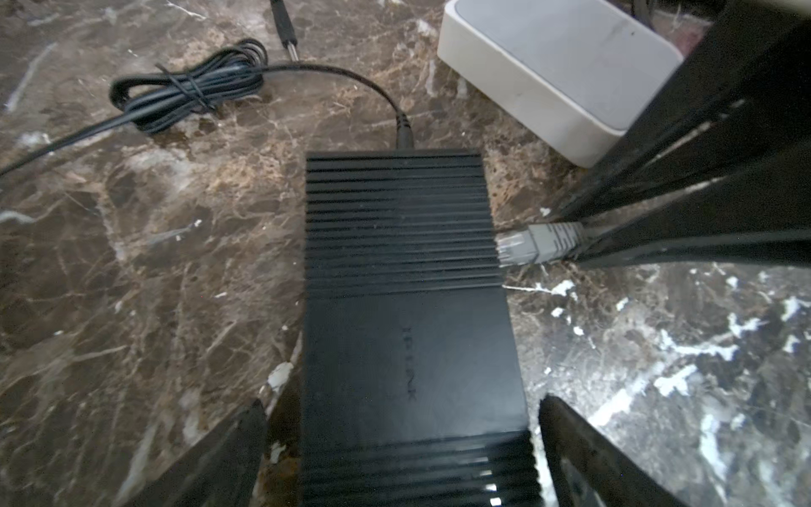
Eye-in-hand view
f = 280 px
Question: Relative to the gripper, how far over to the left or right is the switch at (408, 307)?
Answer: Right: 0.003 metres

Question: Find the depth of the switch at (408, 307).
Answer: 0.091 metres

